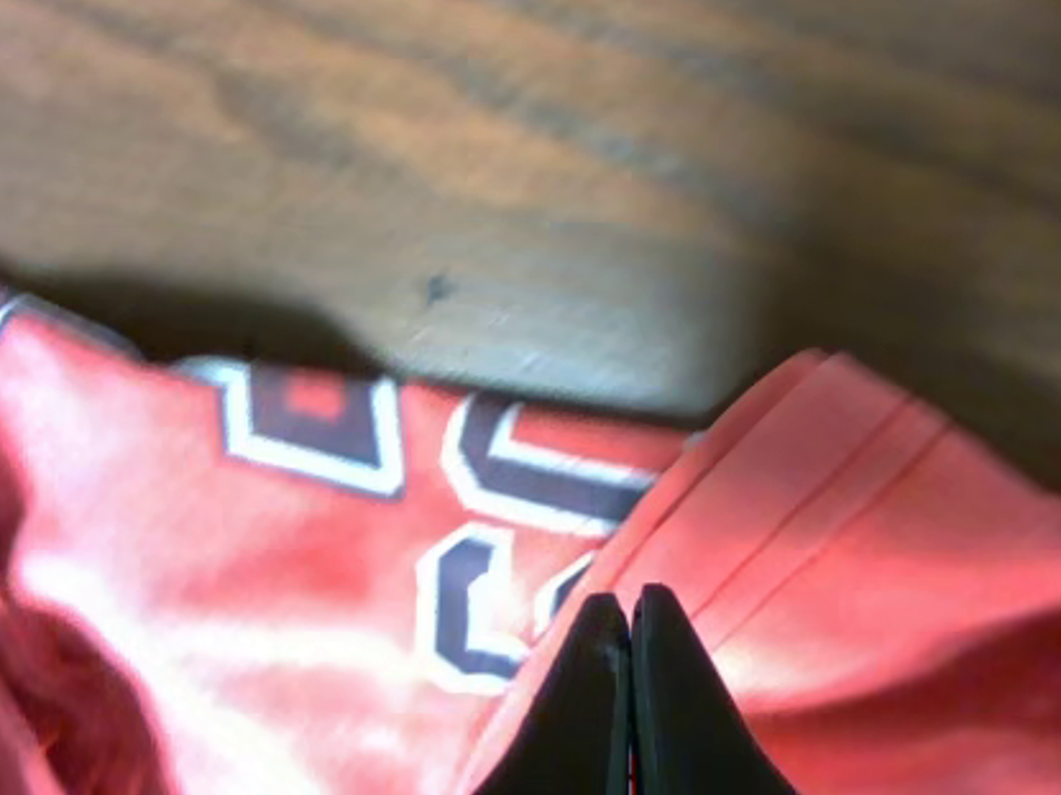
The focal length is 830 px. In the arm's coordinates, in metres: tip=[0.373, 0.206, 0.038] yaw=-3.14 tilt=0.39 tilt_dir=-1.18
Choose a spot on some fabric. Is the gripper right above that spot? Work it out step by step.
Fabric: at (203, 576)
Going straight down, the gripper lands at: (660, 556)
Offset right in the picture ~ -0.075 m
Offset up in the picture ~ -0.006 m
Picture right, in the arm's axes = (cos(yaw), sin(yaw)) = (cos(-3.14), sin(-3.14)) = (-1.000, -0.002)
Picture up, in the arm's axes = (-sin(yaw), cos(yaw)) = (0.002, -1.000)
Move = offset right * picture right + offset up * picture up = -0.075 * (-1.000, -0.002) + (-0.006) * (0.002, -1.000) = (0.075, 0.006) m
Target = tip + move = (0.373, 0.206) + (0.075, 0.006) = (0.448, 0.212) m
Length of the move = sqrt(0.075**2 + 0.006**2) = 0.075 m
Lined up (within 0.02 m)? 0.075 >= 0.02, so no
